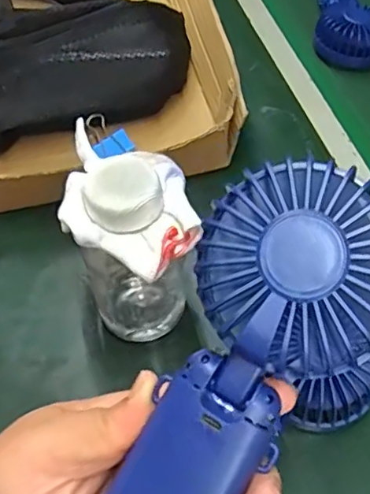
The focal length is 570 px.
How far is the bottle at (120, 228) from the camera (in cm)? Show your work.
Endpoints: (104, 119), (105, 327)
Real span ≈ 13.4 cm
Span in the image = √((105 − 104)² + (327 − 119)²) = 208 px
Depth = focal length × real span / span in the image = 570 × 13.4 / 208 = 36.7 cm
